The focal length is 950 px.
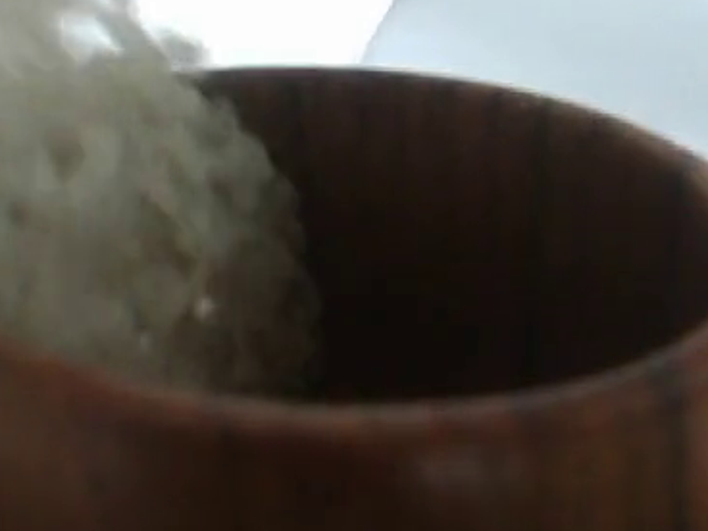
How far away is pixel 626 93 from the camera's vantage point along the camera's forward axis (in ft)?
1.785

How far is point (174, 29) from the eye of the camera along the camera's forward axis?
11.30 inches

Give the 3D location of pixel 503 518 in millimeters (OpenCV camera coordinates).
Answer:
(9, 16, 60)

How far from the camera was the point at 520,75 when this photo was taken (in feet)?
1.789

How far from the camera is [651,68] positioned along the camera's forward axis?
550 millimetres

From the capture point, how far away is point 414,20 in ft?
1.817

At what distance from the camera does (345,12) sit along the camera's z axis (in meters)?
0.457

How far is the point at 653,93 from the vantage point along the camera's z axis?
0.545 m

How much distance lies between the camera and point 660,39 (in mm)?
556

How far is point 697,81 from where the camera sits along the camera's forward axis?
548 mm
